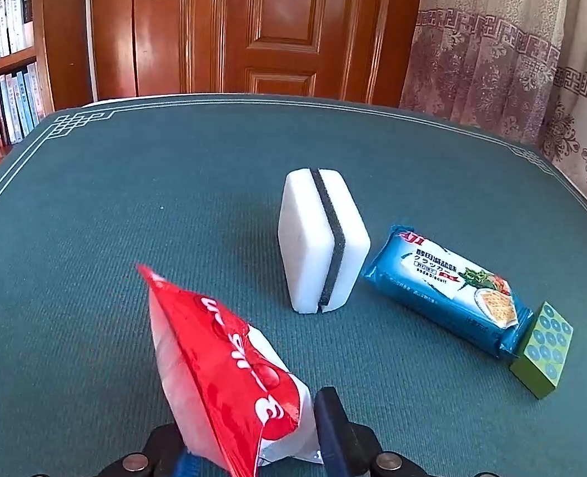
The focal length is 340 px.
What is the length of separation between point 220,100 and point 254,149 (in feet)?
0.468

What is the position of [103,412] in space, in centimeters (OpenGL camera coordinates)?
(-7.6, -6.7, -10.8)

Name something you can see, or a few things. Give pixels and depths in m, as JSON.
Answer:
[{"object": "red packet", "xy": [230, 367], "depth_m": 0.080}]

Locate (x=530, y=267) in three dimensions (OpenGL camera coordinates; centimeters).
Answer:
(18.7, -1.2, -22.3)

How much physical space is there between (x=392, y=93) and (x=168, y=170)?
0.858 m

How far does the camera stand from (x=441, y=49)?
590 millimetres

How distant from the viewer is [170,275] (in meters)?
0.168

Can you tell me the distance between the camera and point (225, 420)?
7.0 centimetres

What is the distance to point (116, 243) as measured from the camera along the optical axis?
18.2 cm

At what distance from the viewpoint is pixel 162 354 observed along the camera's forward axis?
0.271 feet

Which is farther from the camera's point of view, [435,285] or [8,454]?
[435,285]

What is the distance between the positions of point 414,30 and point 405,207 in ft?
2.757

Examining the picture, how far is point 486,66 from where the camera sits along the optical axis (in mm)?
480

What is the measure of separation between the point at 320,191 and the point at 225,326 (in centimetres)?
8.8

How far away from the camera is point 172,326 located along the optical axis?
0.084m

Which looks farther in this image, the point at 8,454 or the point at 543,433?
the point at 543,433

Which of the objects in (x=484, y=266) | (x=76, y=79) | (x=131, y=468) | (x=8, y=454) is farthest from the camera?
(x=76, y=79)

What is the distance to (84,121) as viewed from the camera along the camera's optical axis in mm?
332
